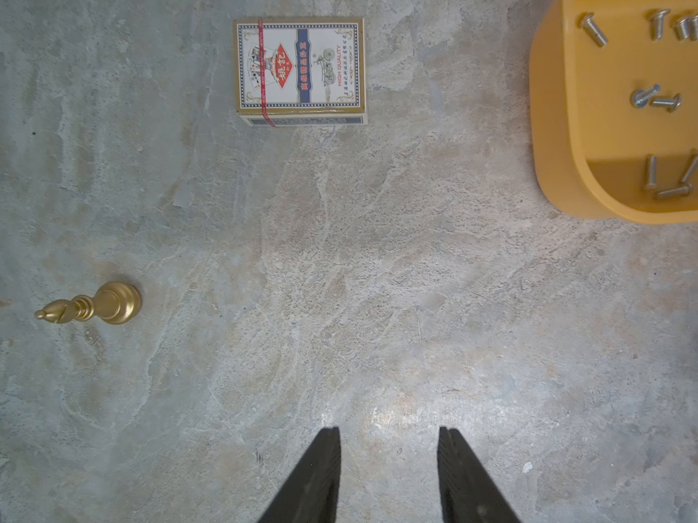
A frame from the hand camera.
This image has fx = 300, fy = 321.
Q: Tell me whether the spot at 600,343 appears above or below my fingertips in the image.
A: above
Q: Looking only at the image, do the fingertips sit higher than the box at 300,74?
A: no
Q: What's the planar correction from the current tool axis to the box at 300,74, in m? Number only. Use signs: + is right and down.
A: -0.061, -0.107
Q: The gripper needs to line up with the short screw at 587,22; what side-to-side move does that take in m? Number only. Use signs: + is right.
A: +0.138
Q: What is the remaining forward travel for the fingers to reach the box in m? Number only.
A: 0.171
